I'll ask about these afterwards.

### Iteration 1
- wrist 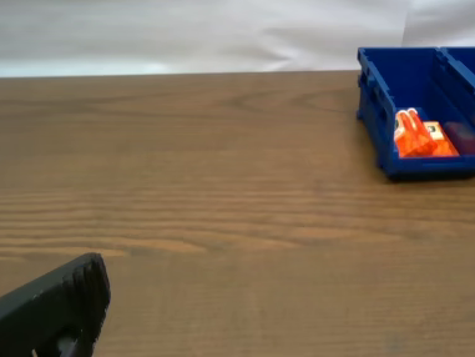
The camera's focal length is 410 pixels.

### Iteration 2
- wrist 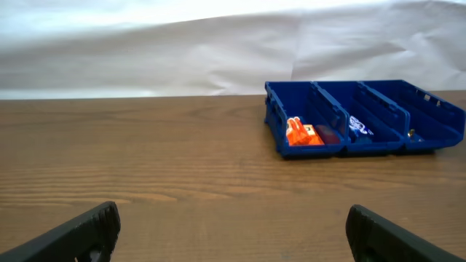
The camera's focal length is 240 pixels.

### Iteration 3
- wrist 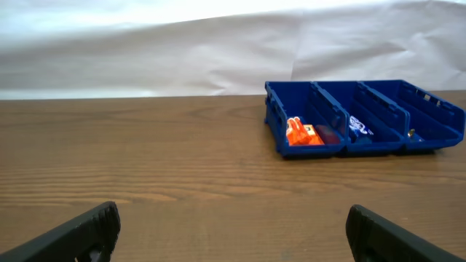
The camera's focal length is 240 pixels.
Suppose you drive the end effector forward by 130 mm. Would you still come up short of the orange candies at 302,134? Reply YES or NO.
YES
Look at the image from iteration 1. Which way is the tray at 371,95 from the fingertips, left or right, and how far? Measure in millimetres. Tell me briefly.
Just about 59 mm to the right.
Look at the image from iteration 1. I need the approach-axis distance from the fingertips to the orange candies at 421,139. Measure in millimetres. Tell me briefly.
283 mm in the pointing direction.
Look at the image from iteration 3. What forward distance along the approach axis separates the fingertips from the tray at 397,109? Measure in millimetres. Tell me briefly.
Approximately 299 mm.
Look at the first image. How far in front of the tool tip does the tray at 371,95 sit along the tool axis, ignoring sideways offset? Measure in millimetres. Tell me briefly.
Estimated 324 mm.
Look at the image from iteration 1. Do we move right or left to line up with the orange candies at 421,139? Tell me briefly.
Easy: right.
